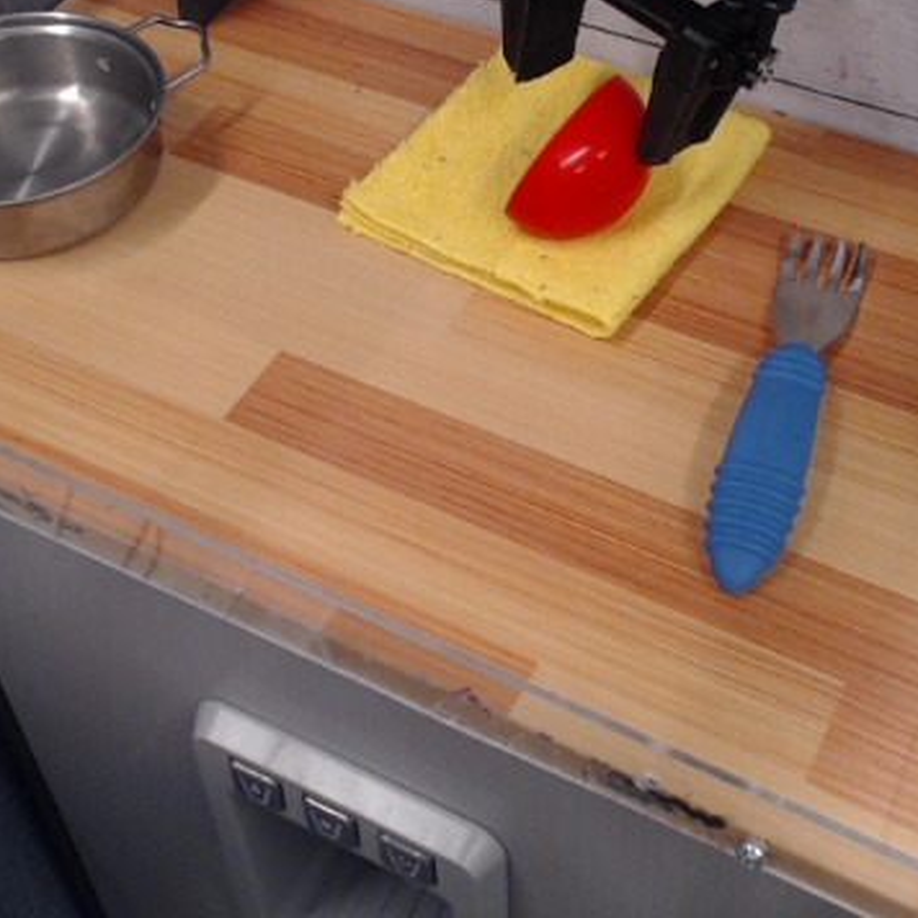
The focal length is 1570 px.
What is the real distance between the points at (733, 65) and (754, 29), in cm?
1.3
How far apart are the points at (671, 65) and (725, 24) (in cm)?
1.9
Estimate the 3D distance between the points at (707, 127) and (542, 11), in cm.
6.2
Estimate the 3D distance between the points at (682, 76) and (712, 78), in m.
0.009
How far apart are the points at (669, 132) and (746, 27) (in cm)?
3.8
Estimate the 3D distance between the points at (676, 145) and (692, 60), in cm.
3.2
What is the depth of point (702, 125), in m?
0.479
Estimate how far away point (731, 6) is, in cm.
44.2
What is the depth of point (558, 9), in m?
0.491
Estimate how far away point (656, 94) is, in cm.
45.5
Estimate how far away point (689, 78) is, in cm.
44.3
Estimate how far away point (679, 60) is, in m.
0.443
